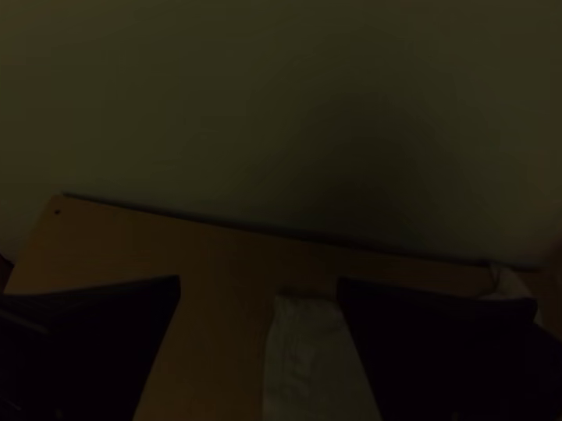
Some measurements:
Straight-line distance, point (375, 66) to the shirt at (314, 358) (inches)? A rough figure will do. Number only.
=> 11
Tell me the distance from the viewpoint to the shirt at (314, 358). Measure in inches. A rough figure will do. Number only.
=> 9
Where along the depth axis is point (258, 199), counting from the camera (inches)? A rough figure will do. Number only.
=> 12
So how far away from us is point (272, 99) in this picture (inches)? A rough figure will do. Number only.
=> 9
Depth to point (375, 66), please. Measure in inches. A rough figure will do. Number only.
=> 8
What depth would a depth sensor at the camera report for point (287, 28) (inches)? A rough figure will do. Number only.
=> 7
Could you tell me how far apart point (412, 30) and point (272, 99) really are (inches)? A rough figure will do. Number only.
=> 6
Does point (351, 167) appear deeper in the image than point (320, 28)? Write 1 for yes and 0 for no.
=> 1
